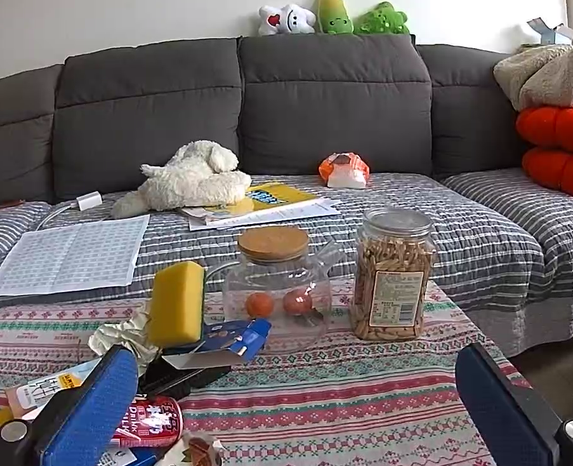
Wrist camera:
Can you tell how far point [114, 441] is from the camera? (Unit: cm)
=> ~26.9 cm
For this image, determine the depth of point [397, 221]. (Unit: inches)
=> ~17.4 in
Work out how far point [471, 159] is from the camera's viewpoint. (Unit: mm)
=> ~1089 mm
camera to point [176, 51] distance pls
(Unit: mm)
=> ~1065 mm
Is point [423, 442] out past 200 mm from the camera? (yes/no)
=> yes
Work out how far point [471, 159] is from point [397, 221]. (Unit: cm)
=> ~80.8 cm
